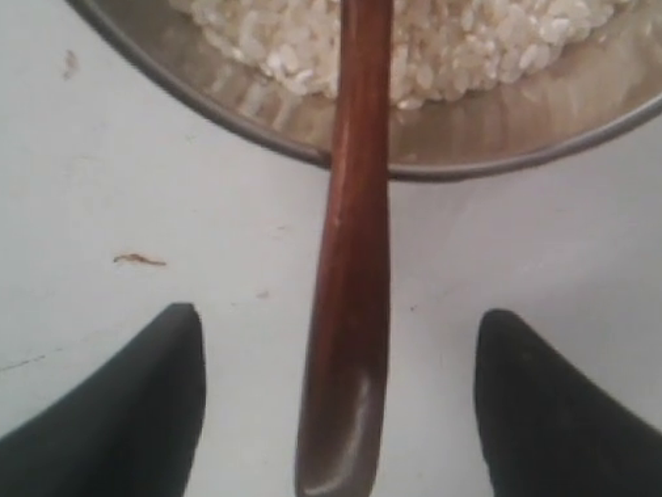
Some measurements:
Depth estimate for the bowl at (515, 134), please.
4.5 inches

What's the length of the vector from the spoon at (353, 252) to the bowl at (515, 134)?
1.5 inches

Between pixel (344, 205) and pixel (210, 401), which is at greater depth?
Pixel (210, 401)

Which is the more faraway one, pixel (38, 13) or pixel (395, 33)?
Pixel (38, 13)

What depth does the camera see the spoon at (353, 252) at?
4.1 inches

